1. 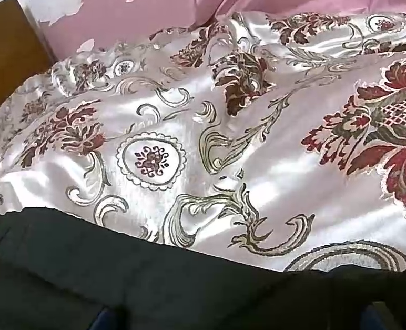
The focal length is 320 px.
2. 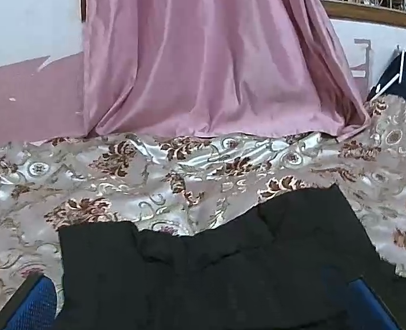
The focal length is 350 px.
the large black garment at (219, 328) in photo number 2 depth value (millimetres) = 390
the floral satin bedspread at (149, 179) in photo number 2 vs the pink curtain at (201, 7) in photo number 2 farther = pink curtain
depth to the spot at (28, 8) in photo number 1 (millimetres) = 1256
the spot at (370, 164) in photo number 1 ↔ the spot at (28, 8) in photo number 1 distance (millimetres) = 1628
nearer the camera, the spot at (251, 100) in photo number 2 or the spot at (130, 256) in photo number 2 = spot at (130, 256) in photo number 2
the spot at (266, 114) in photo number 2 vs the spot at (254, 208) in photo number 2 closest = spot at (254, 208) in photo number 2
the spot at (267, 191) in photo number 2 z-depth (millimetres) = 743
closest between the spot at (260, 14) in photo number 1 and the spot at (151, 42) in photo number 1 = spot at (260, 14) in photo number 1
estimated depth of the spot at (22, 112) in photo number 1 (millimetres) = 1018
